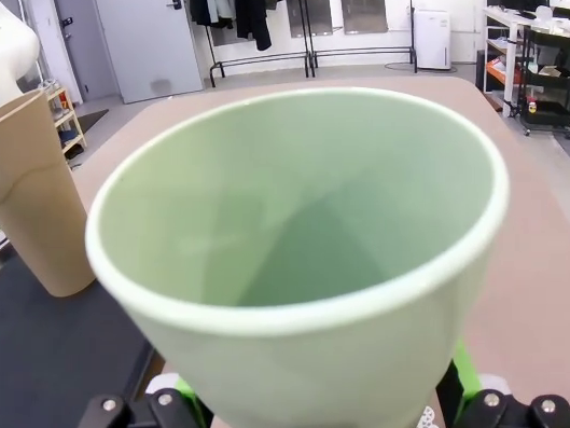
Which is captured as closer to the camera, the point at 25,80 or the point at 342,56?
the point at 25,80

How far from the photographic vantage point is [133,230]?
0.281 ft

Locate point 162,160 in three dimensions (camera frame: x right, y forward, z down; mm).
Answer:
(-32, 96, -14)

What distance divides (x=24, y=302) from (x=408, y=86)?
582 millimetres

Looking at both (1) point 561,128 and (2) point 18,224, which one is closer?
(2) point 18,224

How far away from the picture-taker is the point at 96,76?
173.95 inches

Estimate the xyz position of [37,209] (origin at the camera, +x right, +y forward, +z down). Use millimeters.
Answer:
(-180, 240, -5)

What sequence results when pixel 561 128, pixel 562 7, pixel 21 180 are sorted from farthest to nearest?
1. pixel 561 128
2. pixel 562 7
3. pixel 21 180

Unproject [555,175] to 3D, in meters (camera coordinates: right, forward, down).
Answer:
(1.514, 1.789, -0.235)

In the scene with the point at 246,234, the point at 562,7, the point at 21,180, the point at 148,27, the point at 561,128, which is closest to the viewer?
the point at 246,234

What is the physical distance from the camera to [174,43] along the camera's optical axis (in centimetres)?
357.9

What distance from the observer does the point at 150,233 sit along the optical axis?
93mm

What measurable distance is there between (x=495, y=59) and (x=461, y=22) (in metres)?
1.018

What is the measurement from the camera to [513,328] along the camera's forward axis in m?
0.203

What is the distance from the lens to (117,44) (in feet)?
12.024

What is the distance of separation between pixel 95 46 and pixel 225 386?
5.228 metres

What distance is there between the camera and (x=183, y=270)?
0.106 metres

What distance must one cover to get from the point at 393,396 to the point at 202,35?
423.2 centimetres

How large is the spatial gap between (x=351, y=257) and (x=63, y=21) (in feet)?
18.004

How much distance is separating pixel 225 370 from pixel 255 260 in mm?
67

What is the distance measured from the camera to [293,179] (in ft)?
0.391

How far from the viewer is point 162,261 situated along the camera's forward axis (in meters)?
0.097

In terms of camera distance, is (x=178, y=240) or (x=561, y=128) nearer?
(x=178, y=240)
